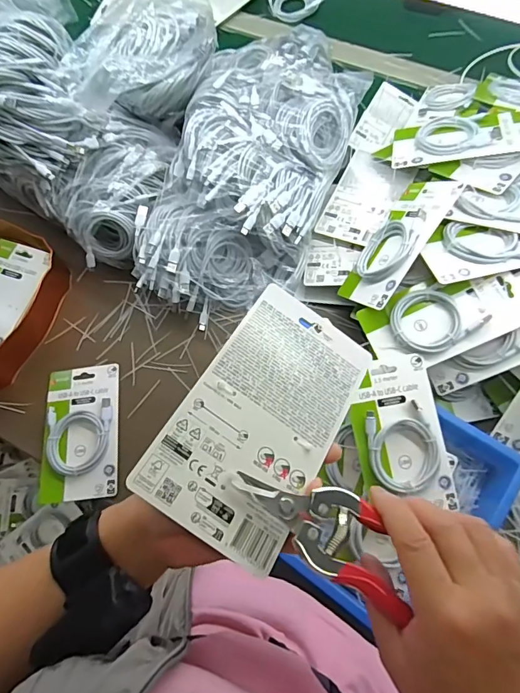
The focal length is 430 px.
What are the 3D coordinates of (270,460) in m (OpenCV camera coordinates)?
(0.007, 0.073, 0.277)

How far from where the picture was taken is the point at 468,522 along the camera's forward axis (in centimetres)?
24.7

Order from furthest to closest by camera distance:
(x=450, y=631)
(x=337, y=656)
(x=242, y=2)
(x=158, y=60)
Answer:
1. (x=242, y=2)
2. (x=158, y=60)
3. (x=337, y=656)
4. (x=450, y=631)

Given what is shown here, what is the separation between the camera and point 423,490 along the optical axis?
0.47m

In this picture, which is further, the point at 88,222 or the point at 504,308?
the point at 88,222

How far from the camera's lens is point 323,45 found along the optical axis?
0.74 metres

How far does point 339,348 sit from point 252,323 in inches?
2.83

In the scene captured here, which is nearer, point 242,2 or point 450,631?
point 450,631

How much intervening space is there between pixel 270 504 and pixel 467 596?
0.11 m

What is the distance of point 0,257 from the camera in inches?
25.24

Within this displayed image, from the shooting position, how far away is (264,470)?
10.76 inches

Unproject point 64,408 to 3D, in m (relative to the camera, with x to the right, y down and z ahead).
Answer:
(-0.270, 0.086, 0.597)

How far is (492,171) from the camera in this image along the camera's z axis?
55.6cm

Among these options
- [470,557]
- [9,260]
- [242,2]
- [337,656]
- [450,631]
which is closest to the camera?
[450,631]

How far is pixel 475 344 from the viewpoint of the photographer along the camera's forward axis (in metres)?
0.50

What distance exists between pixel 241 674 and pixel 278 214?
47.5 centimetres

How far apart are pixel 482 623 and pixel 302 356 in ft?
0.60

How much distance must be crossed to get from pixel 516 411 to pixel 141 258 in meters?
0.51

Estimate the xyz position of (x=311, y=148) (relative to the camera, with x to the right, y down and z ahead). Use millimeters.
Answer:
(68, -261, 569)

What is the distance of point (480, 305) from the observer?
50.8 cm

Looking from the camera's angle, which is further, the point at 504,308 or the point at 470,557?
the point at 504,308

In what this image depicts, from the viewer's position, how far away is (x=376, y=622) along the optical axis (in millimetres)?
244

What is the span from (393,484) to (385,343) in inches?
6.38
